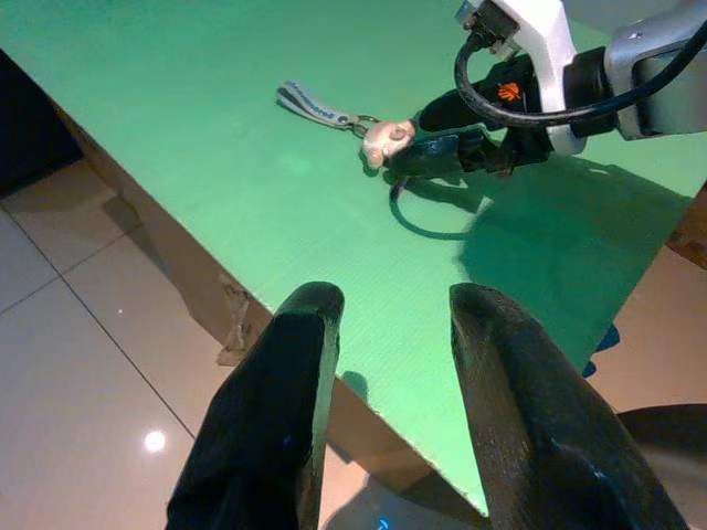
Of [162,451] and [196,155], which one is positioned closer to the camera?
[196,155]

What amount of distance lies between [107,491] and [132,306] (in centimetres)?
30.7

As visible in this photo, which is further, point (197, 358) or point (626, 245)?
point (197, 358)

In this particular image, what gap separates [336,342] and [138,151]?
26.6cm

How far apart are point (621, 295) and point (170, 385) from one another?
2.324 ft

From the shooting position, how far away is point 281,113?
0.335 meters

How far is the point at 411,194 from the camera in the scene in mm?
303

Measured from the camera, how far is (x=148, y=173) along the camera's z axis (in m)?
0.289

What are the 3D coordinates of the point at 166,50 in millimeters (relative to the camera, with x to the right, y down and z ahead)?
(-158, -183, 365)

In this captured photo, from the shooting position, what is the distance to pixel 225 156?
304 millimetres

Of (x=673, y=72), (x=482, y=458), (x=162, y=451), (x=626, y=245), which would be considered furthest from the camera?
(x=162, y=451)

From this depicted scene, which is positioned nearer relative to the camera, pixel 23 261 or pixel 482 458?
pixel 482 458

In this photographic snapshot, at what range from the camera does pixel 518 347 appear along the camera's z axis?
0.070m

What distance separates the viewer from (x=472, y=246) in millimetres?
281

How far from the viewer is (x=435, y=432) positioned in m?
0.215

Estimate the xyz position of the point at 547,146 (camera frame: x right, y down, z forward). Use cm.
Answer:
(10.8, -7.1, 25.3)

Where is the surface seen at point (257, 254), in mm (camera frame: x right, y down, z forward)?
(-58, -9, 262)

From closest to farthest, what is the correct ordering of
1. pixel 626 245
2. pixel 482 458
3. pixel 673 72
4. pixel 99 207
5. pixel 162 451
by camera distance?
pixel 482 458 < pixel 673 72 < pixel 626 245 < pixel 162 451 < pixel 99 207

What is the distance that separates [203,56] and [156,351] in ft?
1.886

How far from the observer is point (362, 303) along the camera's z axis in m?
0.251

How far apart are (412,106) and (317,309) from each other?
31.0cm

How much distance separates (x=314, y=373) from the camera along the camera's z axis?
66 millimetres

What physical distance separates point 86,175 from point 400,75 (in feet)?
2.724
